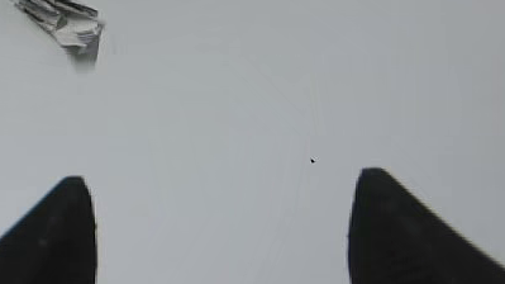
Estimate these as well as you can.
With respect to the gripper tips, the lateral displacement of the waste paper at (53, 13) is 11 centimetres left.
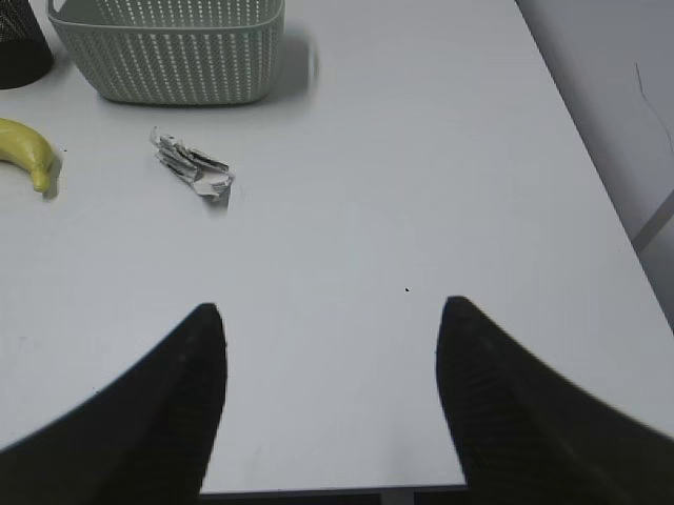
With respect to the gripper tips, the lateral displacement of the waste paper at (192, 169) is 11 centimetres left.
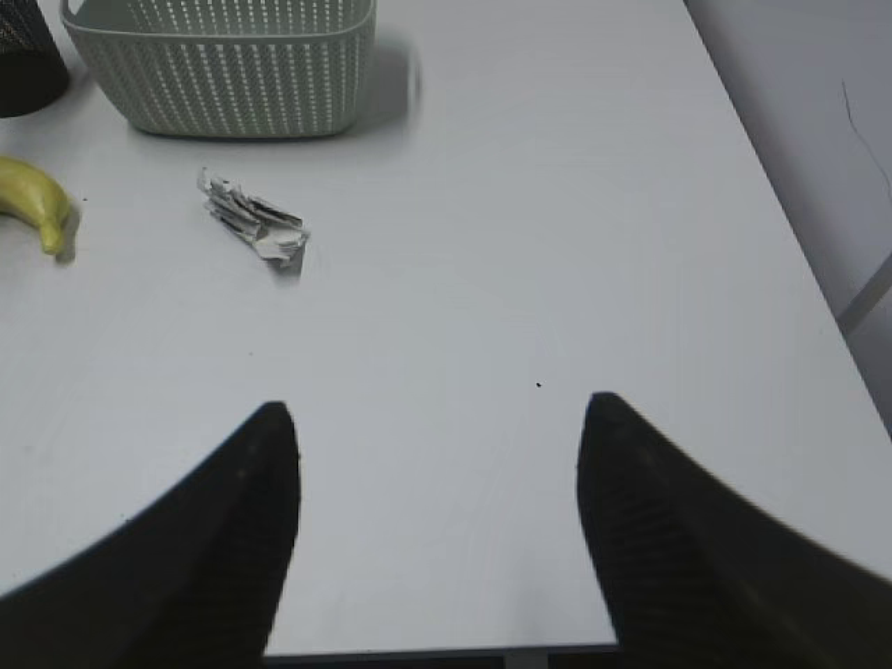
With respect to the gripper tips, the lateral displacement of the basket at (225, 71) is 13 centimetres left.
